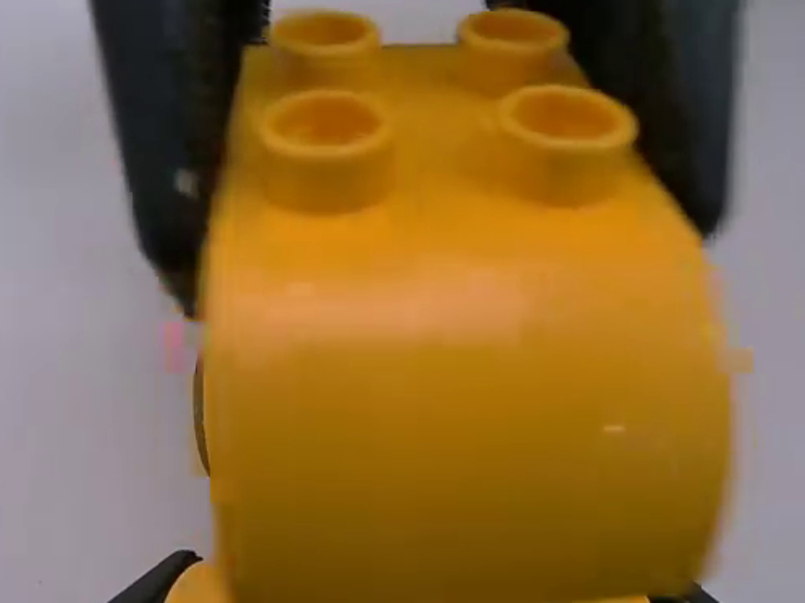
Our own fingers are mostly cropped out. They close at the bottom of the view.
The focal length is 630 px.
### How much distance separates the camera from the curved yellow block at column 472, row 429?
1.5 in.

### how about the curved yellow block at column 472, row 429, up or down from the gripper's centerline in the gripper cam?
Up.

